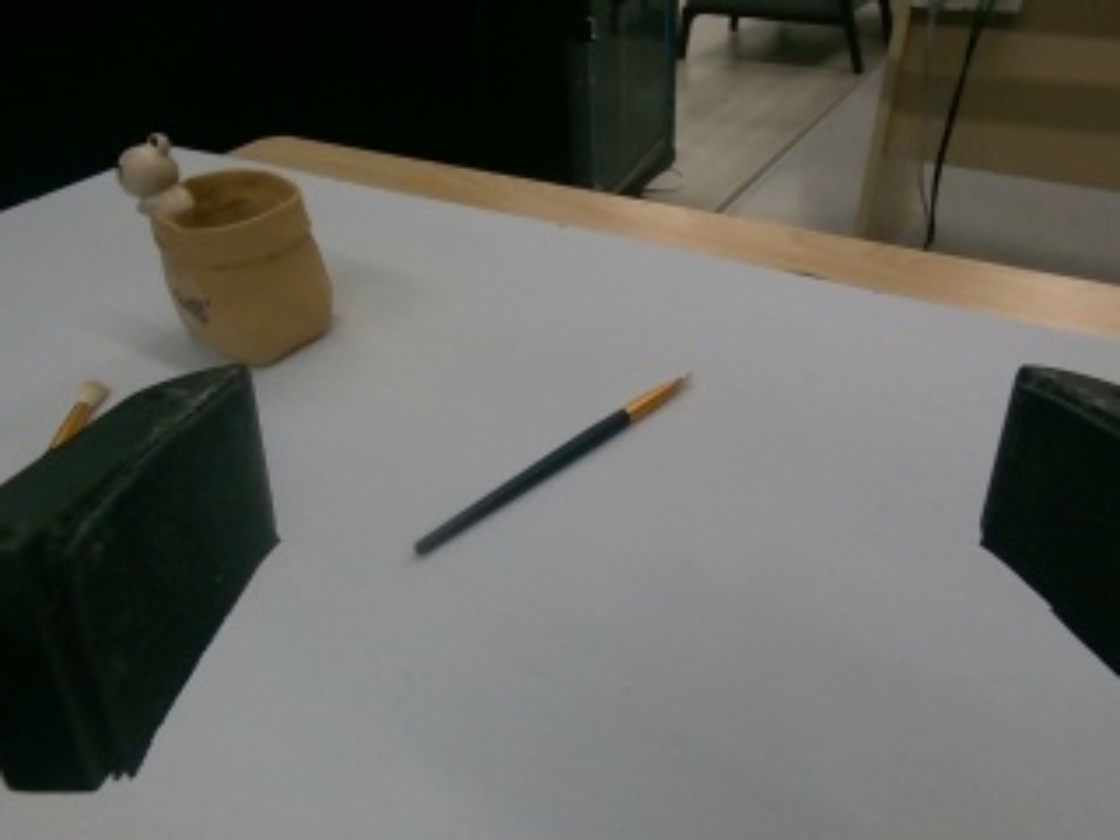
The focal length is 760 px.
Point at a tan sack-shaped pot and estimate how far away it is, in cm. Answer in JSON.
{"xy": [239, 253], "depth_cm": 34.8}
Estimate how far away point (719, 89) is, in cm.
293.4
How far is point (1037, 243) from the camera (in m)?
1.843
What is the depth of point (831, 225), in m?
1.973
